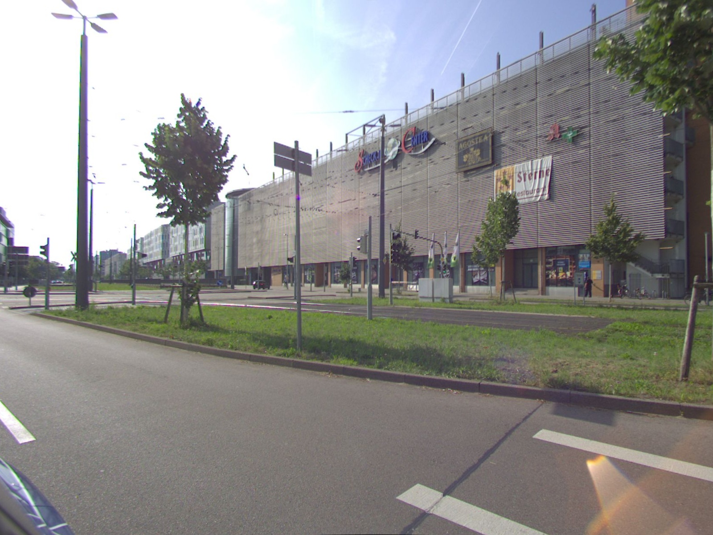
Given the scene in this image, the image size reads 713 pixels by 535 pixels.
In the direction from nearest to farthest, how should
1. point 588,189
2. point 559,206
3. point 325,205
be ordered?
1. point 588,189
2. point 559,206
3. point 325,205

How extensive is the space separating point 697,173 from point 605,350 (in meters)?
38.1

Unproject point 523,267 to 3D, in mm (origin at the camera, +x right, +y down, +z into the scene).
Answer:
(17899, -38, 46721)

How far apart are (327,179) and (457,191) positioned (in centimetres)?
3389

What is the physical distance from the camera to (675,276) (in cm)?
3396

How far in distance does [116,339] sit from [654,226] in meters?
37.9

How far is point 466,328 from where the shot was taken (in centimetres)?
1203

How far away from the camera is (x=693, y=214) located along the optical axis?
3641cm

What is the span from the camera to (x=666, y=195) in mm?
34087

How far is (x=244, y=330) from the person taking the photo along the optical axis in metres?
11.3

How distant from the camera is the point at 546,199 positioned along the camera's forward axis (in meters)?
41.6

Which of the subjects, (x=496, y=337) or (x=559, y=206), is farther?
(x=559, y=206)

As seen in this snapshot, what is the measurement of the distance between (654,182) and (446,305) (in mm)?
23330

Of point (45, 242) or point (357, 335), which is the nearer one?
point (357, 335)

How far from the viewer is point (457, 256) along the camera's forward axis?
49.2 metres

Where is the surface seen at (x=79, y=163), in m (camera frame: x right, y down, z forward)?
(-11.48, -4.18, 18.95)

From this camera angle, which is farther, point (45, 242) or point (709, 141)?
point (45, 242)

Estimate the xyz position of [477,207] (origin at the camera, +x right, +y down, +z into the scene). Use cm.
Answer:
(1370, -653, 4968)

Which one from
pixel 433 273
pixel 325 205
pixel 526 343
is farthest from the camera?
pixel 325 205

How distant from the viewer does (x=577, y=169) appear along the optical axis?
39.5 metres

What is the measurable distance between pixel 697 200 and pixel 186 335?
4234 cm

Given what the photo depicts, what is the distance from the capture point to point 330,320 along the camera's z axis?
15.1 meters

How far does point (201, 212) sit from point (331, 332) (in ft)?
15.7
